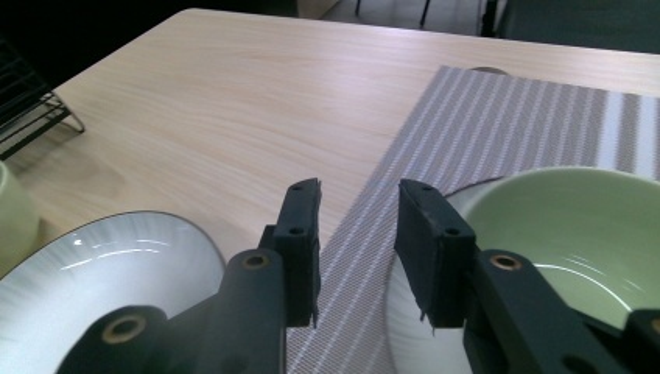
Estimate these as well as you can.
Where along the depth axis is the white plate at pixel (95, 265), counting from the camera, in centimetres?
24.4
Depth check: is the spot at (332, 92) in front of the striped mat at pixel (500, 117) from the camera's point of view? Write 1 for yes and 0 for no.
0
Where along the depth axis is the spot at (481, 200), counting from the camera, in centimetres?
16.2
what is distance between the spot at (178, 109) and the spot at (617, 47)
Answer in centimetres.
85.6
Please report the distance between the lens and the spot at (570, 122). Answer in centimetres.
28.3
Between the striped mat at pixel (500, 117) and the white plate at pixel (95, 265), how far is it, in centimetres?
34.9
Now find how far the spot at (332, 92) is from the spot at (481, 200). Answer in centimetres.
24.3
